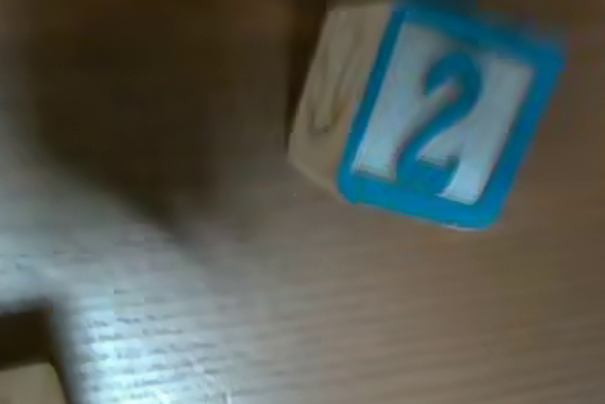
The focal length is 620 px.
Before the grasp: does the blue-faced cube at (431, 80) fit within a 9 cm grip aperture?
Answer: Yes.
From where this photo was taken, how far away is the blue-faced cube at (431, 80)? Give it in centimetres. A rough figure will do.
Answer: Approx. 9 cm.
